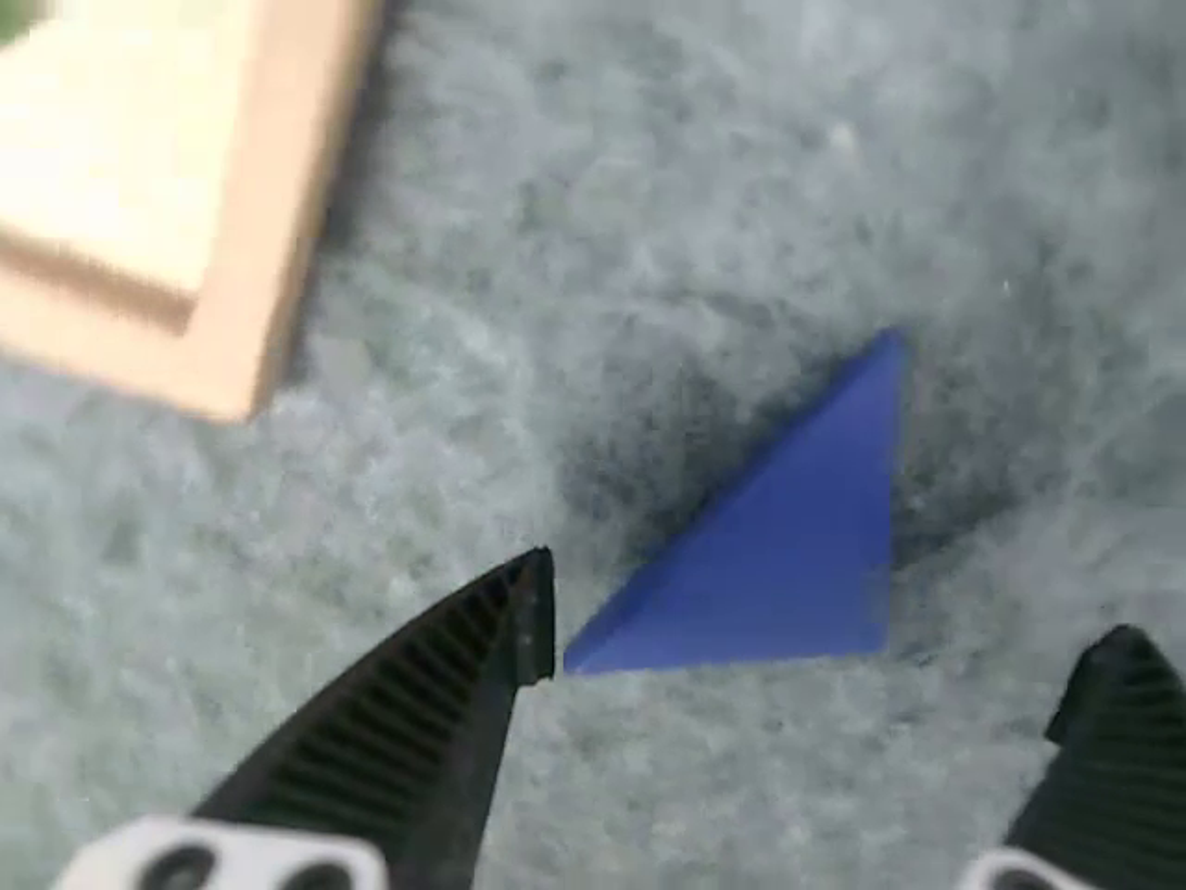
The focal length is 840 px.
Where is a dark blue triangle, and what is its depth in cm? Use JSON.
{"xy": [781, 540], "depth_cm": 12.0}
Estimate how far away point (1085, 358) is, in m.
0.119
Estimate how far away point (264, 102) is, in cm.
9.8
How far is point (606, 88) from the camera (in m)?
0.106
